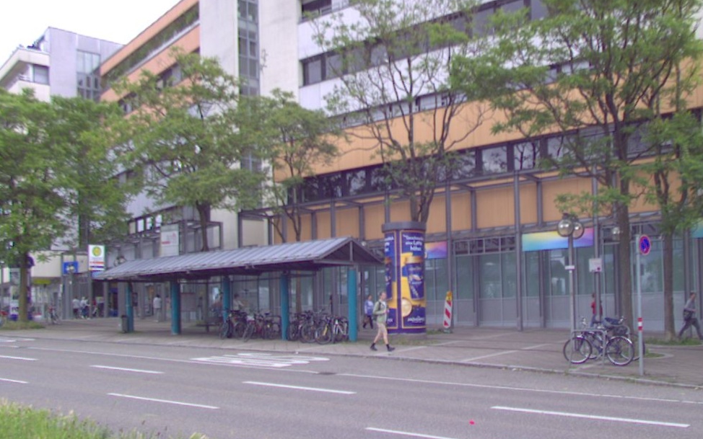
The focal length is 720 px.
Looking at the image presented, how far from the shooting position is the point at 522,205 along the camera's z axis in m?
32.0

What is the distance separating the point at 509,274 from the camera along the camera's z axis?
32.4 meters

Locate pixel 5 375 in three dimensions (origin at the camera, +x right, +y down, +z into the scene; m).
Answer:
(-7.90, 3.51, 16.89)

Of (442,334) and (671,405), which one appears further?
(442,334)

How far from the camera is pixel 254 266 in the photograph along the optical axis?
2633 cm

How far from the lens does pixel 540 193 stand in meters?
31.3

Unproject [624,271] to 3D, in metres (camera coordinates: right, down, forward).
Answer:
(9.39, 1.71, 24.01)

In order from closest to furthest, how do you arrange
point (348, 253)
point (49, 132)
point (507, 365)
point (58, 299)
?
point (507, 365) → point (348, 253) → point (49, 132) → point (58, 299)

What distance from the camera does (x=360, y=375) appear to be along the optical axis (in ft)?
56.9

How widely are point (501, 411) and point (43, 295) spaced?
62.8 meters

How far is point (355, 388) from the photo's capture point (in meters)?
14.3

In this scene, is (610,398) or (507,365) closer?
(610,398)

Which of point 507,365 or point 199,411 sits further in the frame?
point 507,365

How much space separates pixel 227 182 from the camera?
30194 mm

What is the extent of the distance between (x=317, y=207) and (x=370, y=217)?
12.1 ft

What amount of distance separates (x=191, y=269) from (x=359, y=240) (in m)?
7.16

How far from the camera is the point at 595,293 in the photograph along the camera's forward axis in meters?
29.6

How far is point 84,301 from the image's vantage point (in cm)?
5330

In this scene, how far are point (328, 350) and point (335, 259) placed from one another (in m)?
5.04

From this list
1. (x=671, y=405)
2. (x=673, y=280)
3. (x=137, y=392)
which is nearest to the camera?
(x=671, y=405)

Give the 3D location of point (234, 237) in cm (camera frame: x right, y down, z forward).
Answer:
(-709, 112, 4476)

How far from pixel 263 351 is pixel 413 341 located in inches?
202

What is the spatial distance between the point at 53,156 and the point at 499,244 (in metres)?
23.3
